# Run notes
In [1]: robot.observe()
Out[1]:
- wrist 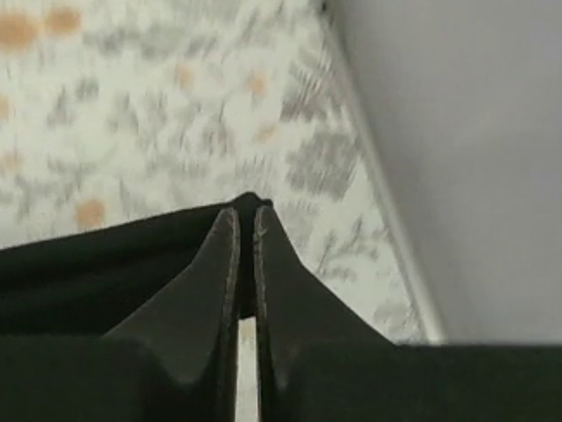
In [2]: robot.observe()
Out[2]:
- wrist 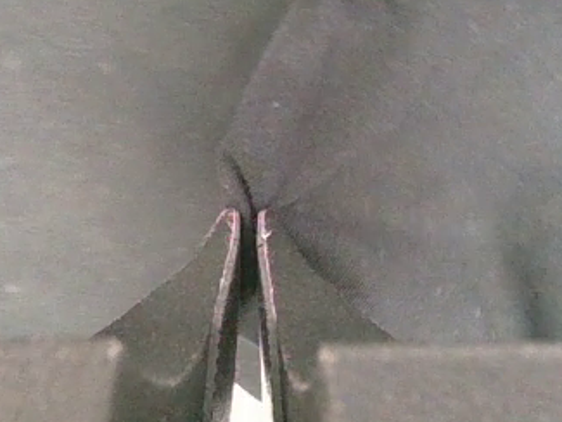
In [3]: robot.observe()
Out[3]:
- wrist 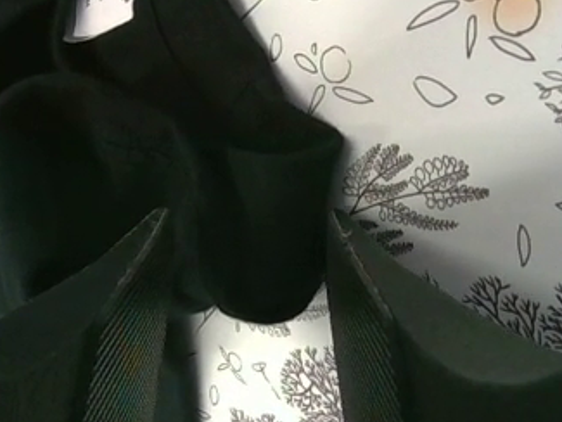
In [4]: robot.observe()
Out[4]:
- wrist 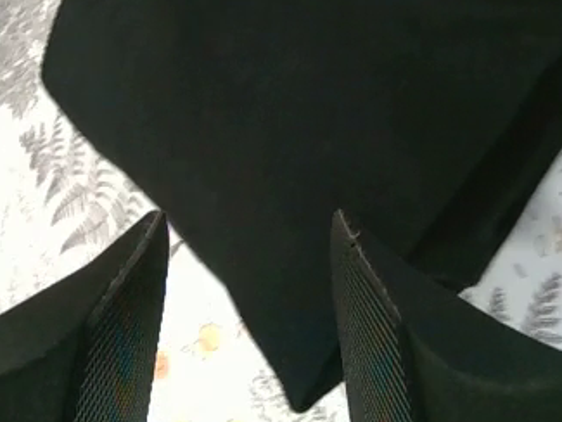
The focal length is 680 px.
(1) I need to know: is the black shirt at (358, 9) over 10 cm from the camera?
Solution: yes
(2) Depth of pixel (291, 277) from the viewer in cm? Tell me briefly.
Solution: It's about 27.8 cm away.
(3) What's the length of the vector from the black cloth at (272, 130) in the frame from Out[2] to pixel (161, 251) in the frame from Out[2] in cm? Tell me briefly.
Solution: Somewhere around 5.1 cm.
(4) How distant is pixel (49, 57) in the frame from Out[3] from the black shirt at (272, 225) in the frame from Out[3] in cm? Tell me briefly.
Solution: Close to 9.1 cm.
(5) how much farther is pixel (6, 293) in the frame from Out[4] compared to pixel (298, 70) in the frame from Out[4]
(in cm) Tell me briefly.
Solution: 18.6 cm behind.
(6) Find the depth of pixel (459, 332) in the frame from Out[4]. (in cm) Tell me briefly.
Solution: Estimated at 8.4 cm.
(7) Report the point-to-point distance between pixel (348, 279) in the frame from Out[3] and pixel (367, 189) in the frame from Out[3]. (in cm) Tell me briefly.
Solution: Estimated: 3.5 cm.
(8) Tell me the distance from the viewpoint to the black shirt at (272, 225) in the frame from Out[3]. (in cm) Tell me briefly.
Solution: Maybe 14.5 cm.
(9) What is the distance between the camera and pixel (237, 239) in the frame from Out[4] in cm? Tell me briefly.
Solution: About 29.6 cm.
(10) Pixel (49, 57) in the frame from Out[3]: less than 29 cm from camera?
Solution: yes
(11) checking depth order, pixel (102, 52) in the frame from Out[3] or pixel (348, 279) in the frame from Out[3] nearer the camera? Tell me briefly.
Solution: Pretty sure it's pixel (348, 279) in the frame from Out[3].
